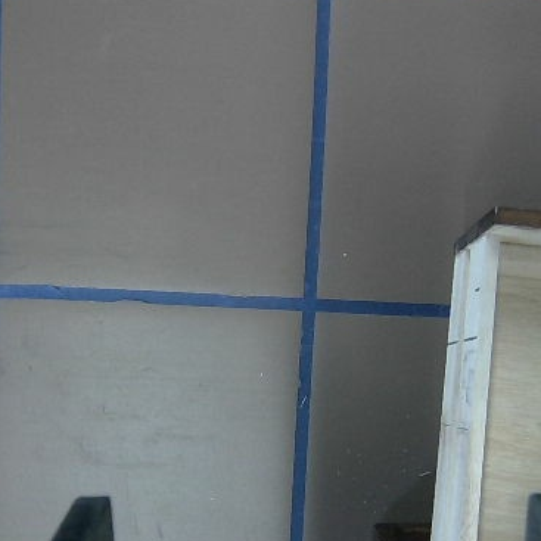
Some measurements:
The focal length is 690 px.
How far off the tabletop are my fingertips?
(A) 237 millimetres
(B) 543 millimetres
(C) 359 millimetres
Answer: (C) 359 millimetres
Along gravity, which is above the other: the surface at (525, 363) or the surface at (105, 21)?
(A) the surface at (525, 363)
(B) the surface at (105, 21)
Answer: (A) the surface at (525, 363)
